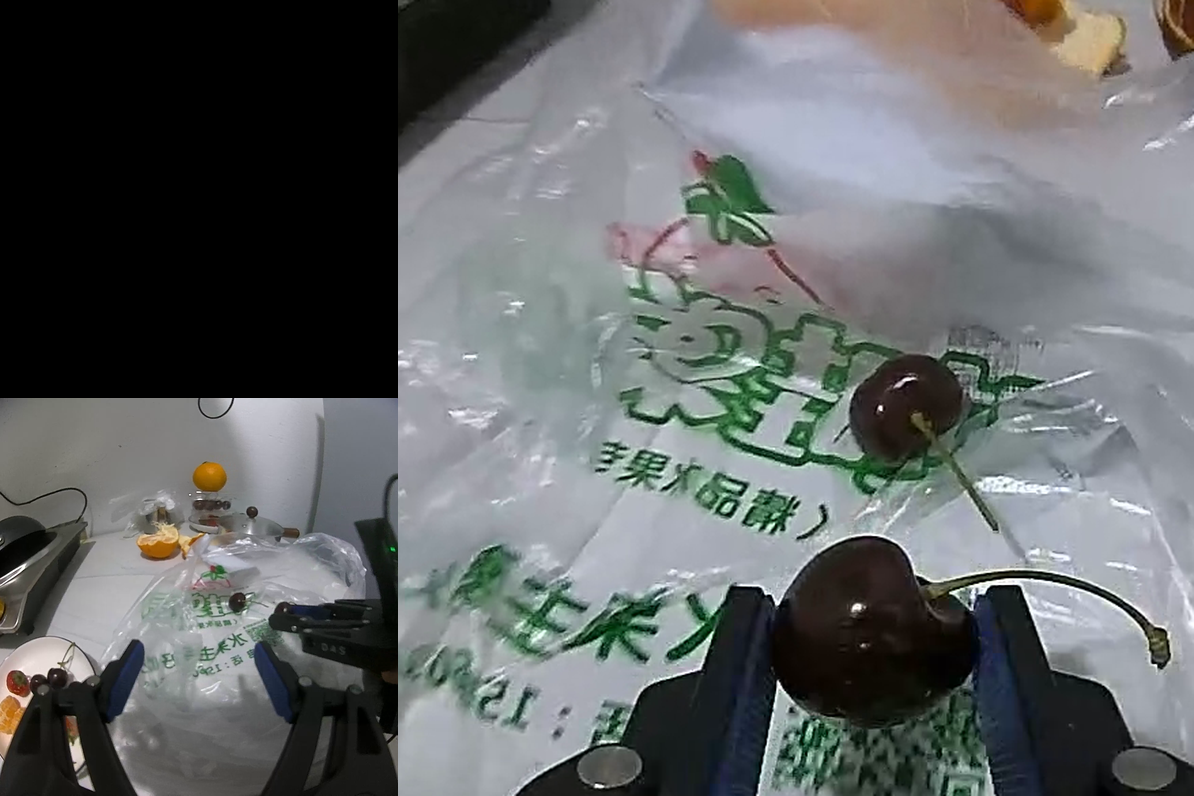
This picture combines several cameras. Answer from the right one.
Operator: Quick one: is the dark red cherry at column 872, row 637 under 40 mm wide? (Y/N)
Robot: Y
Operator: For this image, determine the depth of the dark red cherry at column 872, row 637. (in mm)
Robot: 108
